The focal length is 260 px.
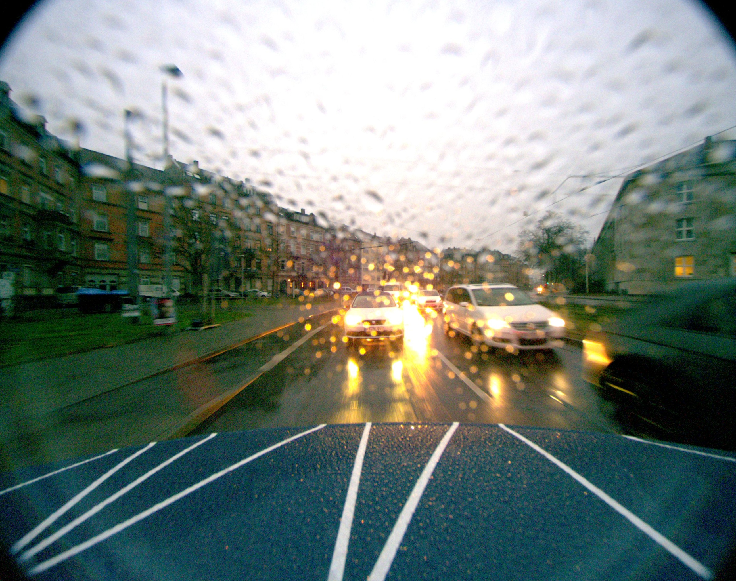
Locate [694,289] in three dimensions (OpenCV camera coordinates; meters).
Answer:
(30.25, -0.33, 24.05)

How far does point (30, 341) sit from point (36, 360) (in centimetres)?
403

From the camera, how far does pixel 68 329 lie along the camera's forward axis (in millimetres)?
10022

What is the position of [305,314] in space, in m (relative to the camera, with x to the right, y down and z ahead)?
(-4.16, 1.39, 16.94)

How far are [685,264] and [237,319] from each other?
4572 centimetres

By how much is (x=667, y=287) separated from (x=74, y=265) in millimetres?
62663

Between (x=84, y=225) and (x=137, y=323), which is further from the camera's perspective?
(x=84, y=225)

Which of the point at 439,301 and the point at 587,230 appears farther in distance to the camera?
the point at 587,230

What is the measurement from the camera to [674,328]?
2.15 m

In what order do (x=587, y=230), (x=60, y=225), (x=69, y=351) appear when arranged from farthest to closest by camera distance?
(x=587, y=230) > (x=60, y=225) > (x=69, y=351)

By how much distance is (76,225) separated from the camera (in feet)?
97.7

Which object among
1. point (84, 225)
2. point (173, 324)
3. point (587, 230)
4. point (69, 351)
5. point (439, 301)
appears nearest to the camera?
point (69, 351)

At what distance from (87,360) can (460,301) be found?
30.2 feet

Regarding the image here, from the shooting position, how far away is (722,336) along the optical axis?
1882 millimetres

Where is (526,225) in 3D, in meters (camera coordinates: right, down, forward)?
(34.82, -14.96, 57.44)

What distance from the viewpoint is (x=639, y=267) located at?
1037 inches

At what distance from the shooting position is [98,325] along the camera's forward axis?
11.2 metres

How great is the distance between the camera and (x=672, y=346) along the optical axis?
2103 millimetres

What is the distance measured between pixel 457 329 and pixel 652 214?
32.5 metres

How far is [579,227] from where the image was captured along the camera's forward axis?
168 ft

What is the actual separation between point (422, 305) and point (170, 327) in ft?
42.9

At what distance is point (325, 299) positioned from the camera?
35.7 meters
